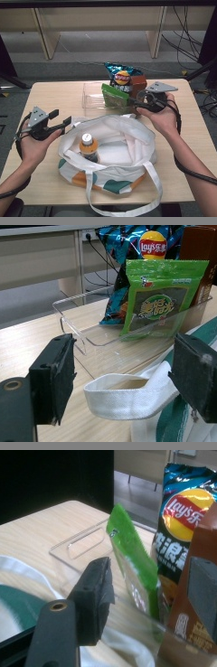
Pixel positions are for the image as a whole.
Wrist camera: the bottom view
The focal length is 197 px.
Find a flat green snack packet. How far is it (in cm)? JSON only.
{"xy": [132, 560], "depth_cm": 18.7}
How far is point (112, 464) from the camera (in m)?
1.28
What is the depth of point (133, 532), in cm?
18.6
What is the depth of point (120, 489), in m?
2.37
